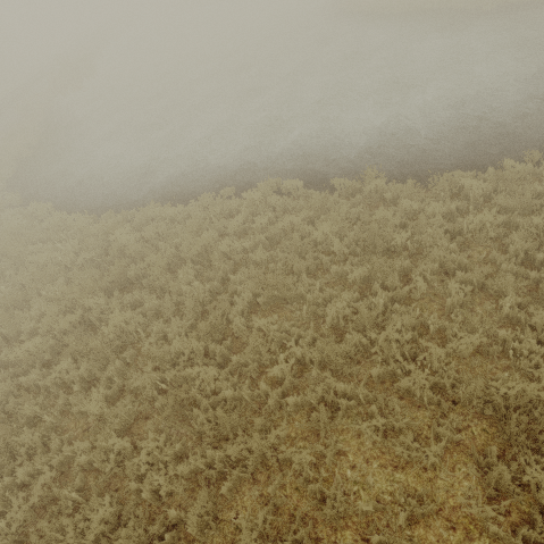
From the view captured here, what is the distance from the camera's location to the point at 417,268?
645 cm

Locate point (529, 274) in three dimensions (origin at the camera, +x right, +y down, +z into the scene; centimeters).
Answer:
(416, 4, 578)

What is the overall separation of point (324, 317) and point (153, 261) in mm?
4278

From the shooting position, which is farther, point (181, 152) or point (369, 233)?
point (181, 152)

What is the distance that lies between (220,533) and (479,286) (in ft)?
17.6

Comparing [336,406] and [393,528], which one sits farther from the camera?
[336,406]

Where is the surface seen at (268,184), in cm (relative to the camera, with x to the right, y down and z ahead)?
(-8, -244, 1016)

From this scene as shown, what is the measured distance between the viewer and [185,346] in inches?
240

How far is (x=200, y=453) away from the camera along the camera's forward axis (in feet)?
16.8

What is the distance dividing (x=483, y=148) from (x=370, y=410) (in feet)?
25.5

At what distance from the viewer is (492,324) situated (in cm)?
506

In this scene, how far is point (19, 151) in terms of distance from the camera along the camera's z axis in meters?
19.1

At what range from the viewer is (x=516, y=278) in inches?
239

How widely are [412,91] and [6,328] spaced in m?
14.2

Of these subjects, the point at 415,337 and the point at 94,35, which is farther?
the point at 94,35

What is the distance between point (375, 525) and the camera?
13.3 ft

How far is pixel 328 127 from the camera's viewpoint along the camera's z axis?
12.5m

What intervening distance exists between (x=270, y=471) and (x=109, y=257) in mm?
6719

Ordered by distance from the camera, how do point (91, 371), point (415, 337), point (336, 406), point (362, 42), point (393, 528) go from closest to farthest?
point (393, 528), point (336, 406), point (415, 337), point (91, 371), point (362, 42)

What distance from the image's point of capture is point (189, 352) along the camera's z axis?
20.2 ft

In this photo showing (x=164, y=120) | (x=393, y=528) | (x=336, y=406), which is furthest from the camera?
(x=164, y=120)
